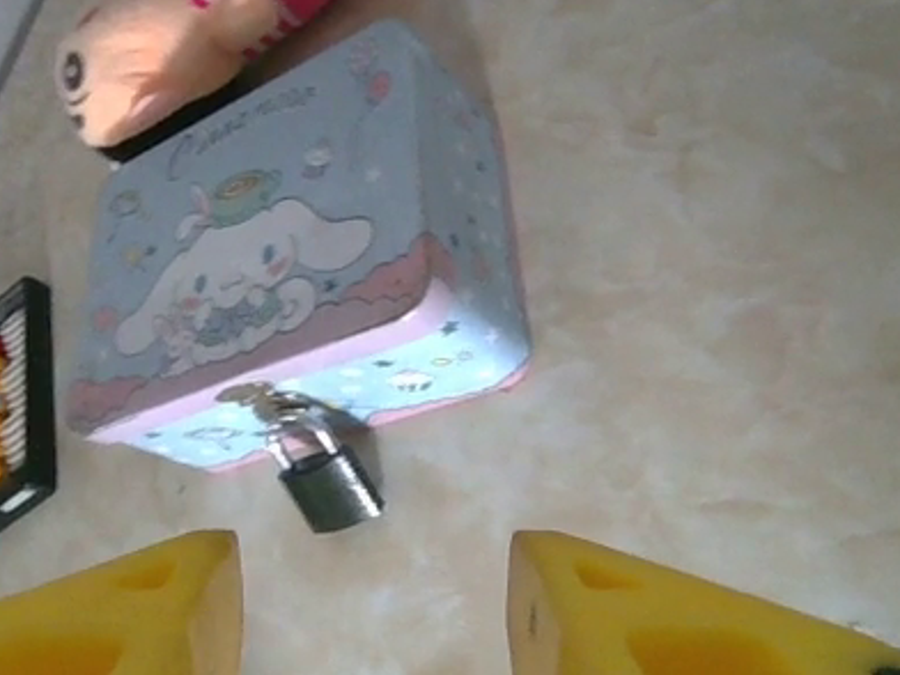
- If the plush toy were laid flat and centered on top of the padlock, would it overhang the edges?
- yes
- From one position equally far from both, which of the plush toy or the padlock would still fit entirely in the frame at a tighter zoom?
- the padlock
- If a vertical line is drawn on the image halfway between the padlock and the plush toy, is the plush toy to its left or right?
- left
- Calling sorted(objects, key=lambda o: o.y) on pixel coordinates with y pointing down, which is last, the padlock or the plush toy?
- the padlock
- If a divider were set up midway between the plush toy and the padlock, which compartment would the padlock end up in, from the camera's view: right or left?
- right
